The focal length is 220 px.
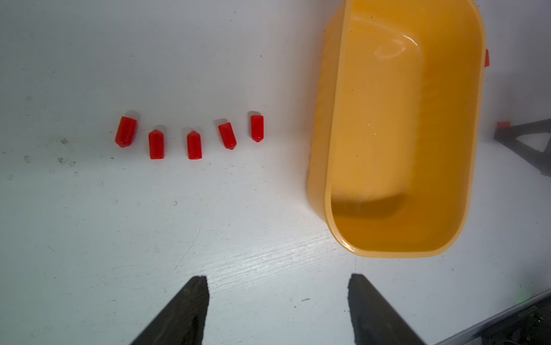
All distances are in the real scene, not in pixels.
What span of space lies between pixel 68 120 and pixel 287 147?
7.46 inches

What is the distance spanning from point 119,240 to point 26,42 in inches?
6.43

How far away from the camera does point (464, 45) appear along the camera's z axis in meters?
0.221

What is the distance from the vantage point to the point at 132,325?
20.5 cm

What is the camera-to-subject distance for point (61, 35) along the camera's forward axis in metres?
0.174

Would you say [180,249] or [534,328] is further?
[534,328]

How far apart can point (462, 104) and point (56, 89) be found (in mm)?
380

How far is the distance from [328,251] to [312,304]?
2.28 inches

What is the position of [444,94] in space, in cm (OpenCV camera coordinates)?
(19.4, -8.4, 24.2)

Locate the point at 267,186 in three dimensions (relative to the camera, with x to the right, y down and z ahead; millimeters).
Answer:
(-9, 13, 228)

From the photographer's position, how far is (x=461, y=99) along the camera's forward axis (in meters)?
0.226

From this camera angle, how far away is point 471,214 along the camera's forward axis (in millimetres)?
310

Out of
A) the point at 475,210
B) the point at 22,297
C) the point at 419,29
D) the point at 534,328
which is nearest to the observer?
the point at 22,297

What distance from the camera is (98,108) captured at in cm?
18.5

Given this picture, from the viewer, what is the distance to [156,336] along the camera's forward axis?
0.216ft

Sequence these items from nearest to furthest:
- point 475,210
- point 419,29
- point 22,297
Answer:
point 22,297 → point 419,29 → point 475,210

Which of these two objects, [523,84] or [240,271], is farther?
[523,84]

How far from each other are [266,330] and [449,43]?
0.355 metres

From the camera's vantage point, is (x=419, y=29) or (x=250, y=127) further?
(x=419, y=29)

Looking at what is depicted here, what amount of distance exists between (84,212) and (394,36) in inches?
14.16

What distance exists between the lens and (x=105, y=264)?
0.641 ft

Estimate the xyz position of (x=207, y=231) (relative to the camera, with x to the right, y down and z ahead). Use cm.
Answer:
(-6.6, 5.3, 21.6)

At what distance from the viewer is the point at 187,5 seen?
0.643ft
